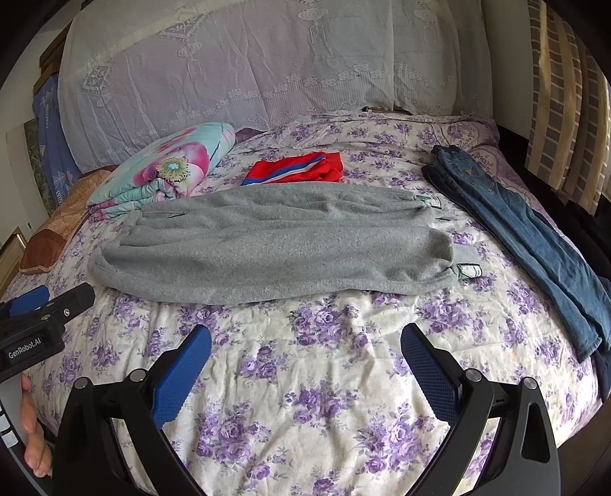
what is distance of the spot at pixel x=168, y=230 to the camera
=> 37.2 centimetres
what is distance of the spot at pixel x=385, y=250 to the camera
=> 31.8 centimetres
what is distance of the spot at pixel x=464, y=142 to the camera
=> 57.3 centimetres
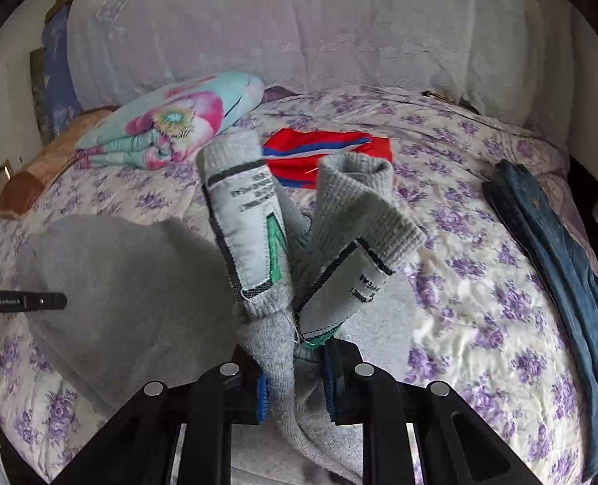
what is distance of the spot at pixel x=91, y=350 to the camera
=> 18.0 centimetres
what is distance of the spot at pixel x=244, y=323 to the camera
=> 8.3 centimetres
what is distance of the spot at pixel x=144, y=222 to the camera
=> 32.2 centimetres
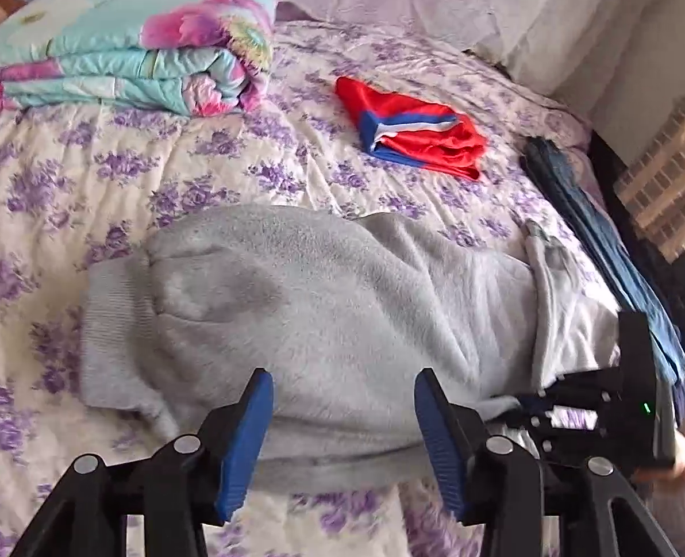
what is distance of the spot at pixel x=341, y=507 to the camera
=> 18.6 centimetres
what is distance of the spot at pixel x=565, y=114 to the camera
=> 83.8 centimetres
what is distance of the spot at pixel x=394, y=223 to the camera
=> 31.9 centimetres
